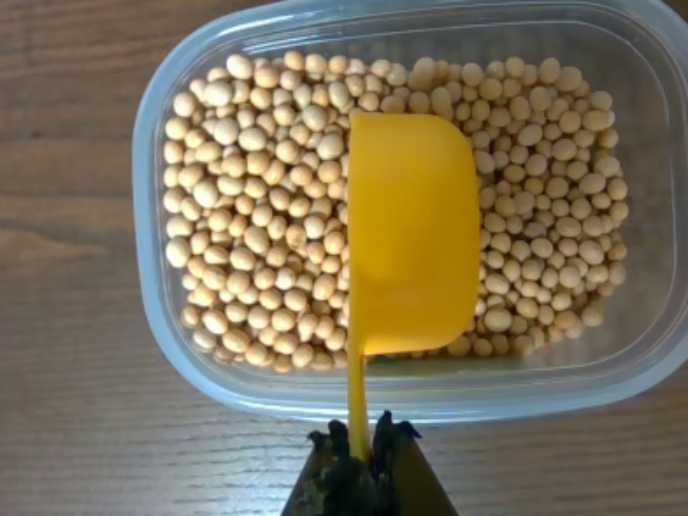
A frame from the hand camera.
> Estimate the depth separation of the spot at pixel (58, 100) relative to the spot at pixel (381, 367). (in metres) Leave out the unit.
0.078
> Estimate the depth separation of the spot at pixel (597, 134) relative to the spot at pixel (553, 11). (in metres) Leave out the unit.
0.026
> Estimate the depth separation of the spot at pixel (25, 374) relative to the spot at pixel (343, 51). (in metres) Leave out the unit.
0.080
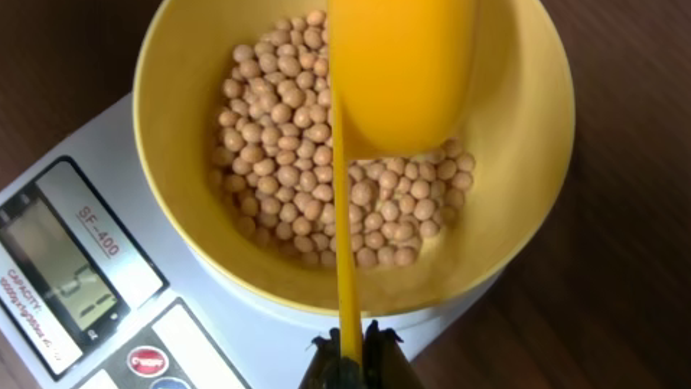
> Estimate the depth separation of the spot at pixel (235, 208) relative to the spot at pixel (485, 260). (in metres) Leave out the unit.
0.025
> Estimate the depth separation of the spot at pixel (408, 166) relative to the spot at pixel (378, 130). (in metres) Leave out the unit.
0.043
